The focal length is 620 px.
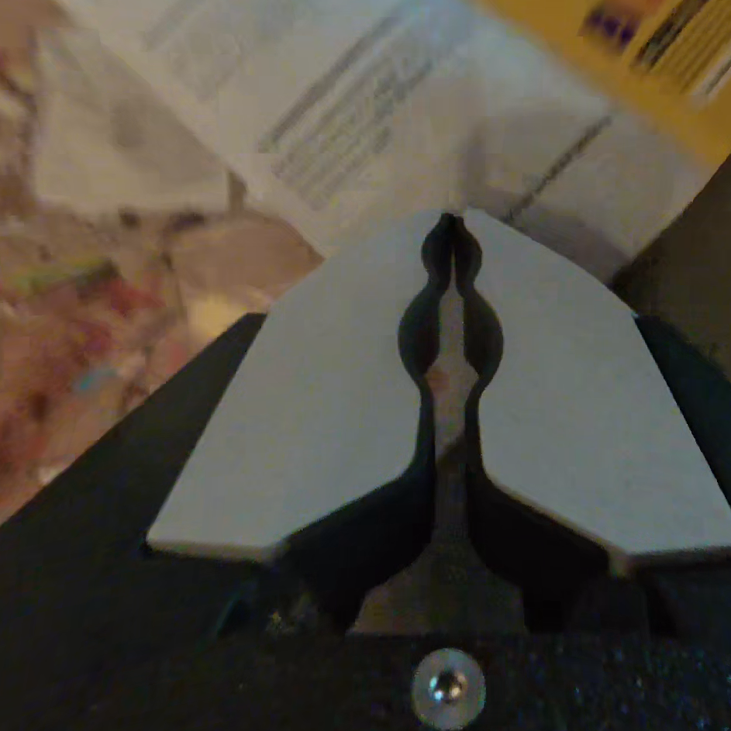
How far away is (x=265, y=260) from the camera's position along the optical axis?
0.508 ft

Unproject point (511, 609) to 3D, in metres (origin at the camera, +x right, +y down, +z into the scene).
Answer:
(0.035, 0.053, 0.149)

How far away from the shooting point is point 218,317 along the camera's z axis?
0.156 meters

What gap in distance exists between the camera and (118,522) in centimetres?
7.4

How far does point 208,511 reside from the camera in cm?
7.3

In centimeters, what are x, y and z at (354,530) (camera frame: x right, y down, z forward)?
(0.0, 1.7, 7.1)

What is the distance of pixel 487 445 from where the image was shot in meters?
0.076

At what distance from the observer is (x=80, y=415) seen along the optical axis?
0.563ft

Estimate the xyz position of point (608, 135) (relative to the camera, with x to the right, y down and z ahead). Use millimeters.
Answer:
(60, -57, 140)

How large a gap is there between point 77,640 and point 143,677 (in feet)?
0.034

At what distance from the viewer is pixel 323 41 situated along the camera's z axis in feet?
0.458

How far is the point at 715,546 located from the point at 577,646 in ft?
0.069

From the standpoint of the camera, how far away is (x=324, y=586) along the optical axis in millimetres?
74

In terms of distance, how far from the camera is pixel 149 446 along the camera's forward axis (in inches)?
3.19
